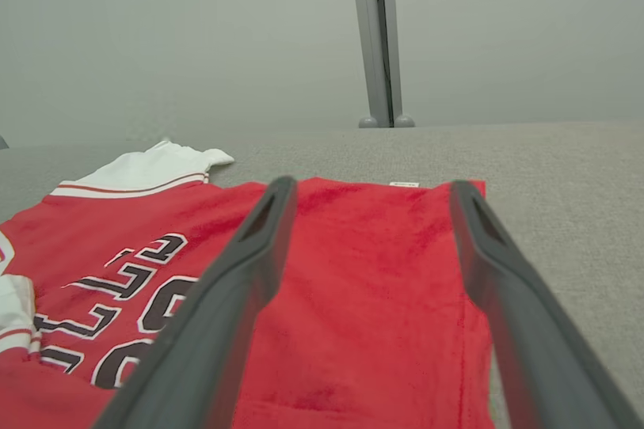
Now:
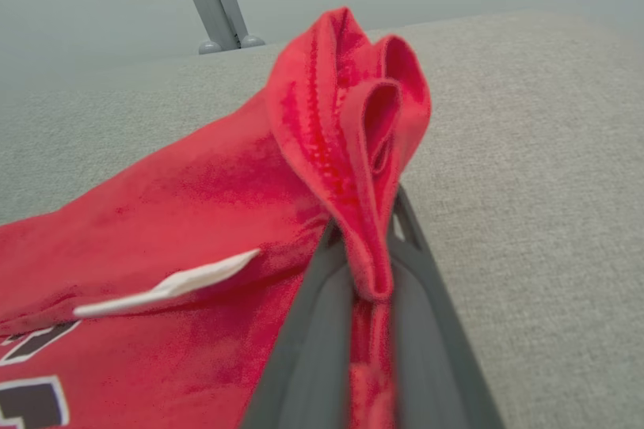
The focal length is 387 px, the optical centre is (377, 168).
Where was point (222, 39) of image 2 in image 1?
[380, 117]
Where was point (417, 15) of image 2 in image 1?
[553, 113]
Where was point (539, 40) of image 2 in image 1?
out of view
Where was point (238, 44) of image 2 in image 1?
[392, 122]
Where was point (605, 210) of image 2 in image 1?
out of view
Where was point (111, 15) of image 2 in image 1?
[300, 88]
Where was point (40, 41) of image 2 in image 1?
[240, 101]
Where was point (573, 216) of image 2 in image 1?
out of view
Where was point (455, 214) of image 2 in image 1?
out of view
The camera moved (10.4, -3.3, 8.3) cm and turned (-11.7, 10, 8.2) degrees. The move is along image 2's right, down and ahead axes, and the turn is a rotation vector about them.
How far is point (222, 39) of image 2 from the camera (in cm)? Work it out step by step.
Same point in image 1: (380, 117)
Lens distortion: small
Corrected for the turn = (380, 117) rotated by (11.7, -10, -8.2) degrees = (296, 37)
Shift in x = 296 - 222 = 74 px
Pixels from centre = 296 - 377 = -81 px
Depth = (focal length * move right - pixels from centre * move ahead) / shift = (387 * 10.4 - (-81) * 8.3) / 74 = (4024.8 - (-672.3)) / 74 = 4697.1 / 74 = 63.5 cm
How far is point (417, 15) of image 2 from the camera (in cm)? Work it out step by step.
Same point in image 1: (553, 113)
Lens distortion: small
Corrected for the turn = (553, 113) rotated by (11.7, -10, -8.2) degrees = (469, 15)
Shift in x = 469 - 417 = 52 px
Pixels from centre = 469 - 377 = 92 px
Depth = (focal length * move right - pixels from centre * move ahead) / shift = (387 * 10.4 - 92 * 8.3) / 52 = (4024.8 - 763.6) / 52 = 3261.2 / 52 = 62.7 cm
